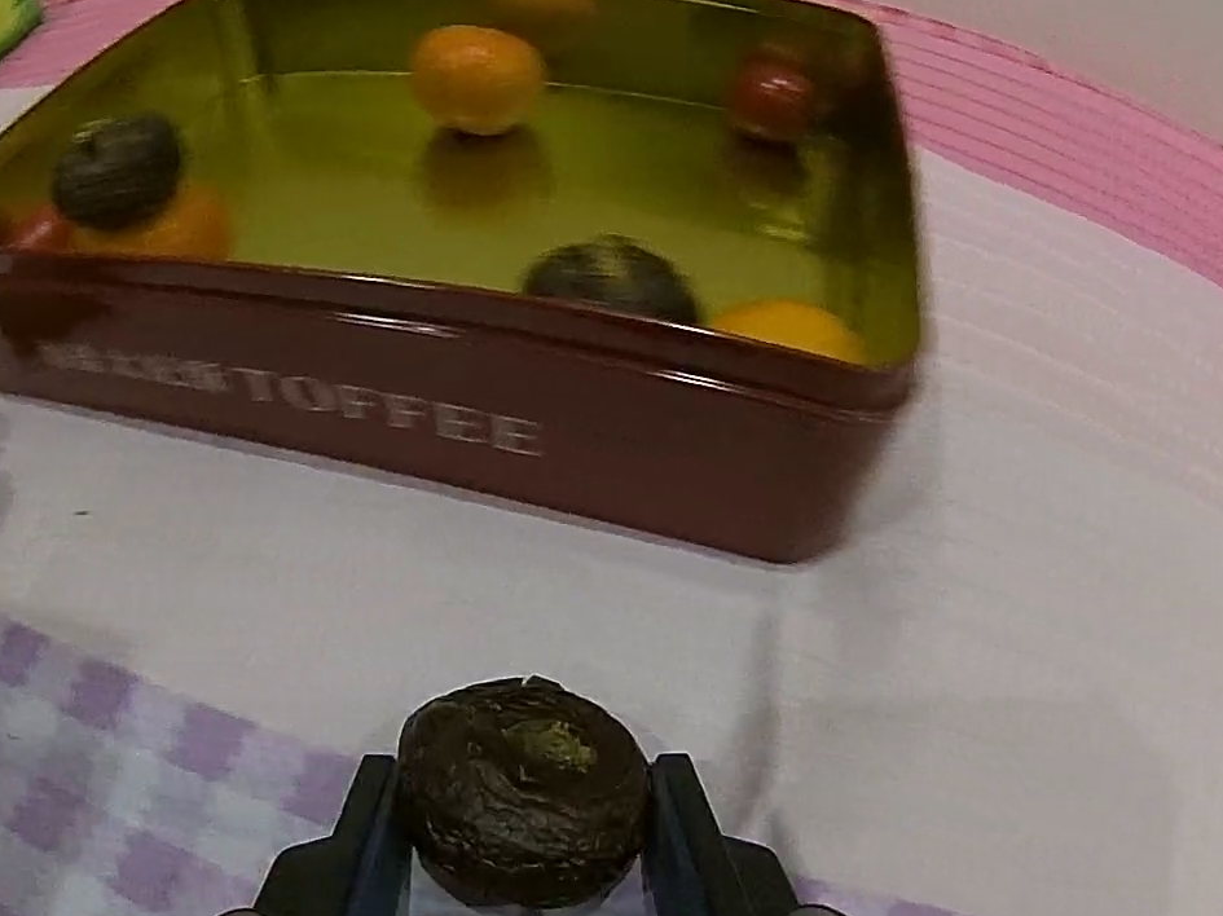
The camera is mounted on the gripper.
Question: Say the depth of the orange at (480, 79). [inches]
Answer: 7.9in

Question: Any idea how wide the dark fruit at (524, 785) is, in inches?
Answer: 1.4in

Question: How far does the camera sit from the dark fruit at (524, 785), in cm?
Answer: 10.5cm

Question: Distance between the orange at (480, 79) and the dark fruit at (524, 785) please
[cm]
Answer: 19.8cm

